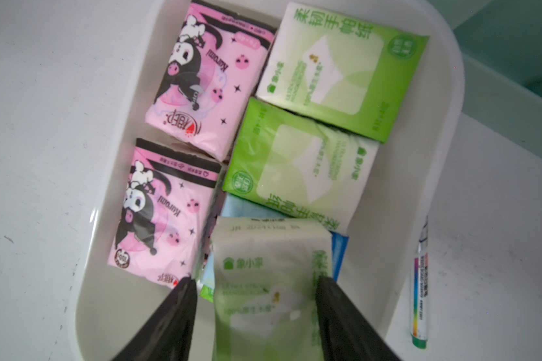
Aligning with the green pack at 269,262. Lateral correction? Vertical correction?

0.7 cm to the right and 2.0 cm up.

